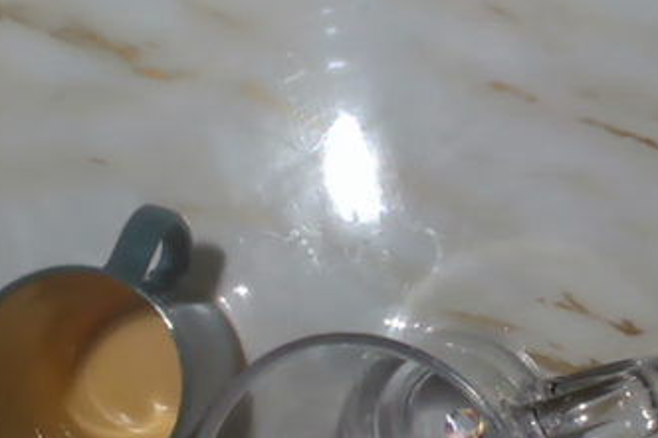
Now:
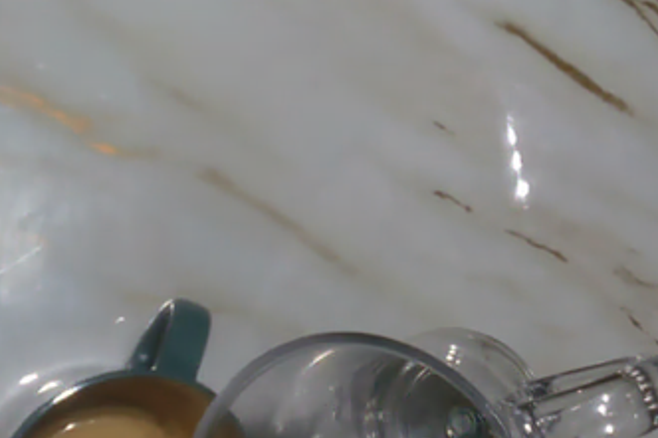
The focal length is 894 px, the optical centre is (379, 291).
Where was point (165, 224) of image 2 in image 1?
[212, 143]
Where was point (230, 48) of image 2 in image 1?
out of view
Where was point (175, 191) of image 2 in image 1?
[220, 110]
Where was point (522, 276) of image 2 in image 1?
[601, 170]
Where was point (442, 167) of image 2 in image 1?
[501, 58]
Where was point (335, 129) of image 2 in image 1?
[379, 32]
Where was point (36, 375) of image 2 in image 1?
hidden
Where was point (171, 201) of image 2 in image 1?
[216, 120]
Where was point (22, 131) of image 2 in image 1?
[86, 70]
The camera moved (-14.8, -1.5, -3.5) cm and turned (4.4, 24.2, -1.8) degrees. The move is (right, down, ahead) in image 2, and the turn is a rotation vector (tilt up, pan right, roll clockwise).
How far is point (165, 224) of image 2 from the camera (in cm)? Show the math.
Match in image 1: (212, 143)
Lens distortion: small
Corrected for the turn = (212, 143) rotated by (-4.4, -24.2, 1.8) degrees = (-232, 179)
Disparity in x = -232 - 165 = -397 px
Pixels from centre = -232 - 379 = -611 px
Depth = (focal length * move right - pixels from centre * move ahead) / disparity = (894 * (-14.8) - (-611) * (-3.5)) / (-397) = (-13231.2 - 2138.5) / (-397) = -15369.7 / (-397) = 38.7 cm
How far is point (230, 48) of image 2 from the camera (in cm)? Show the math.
Match in image 1: out of view, so can't triangulate
Estimated depth ~ 40.2 cm
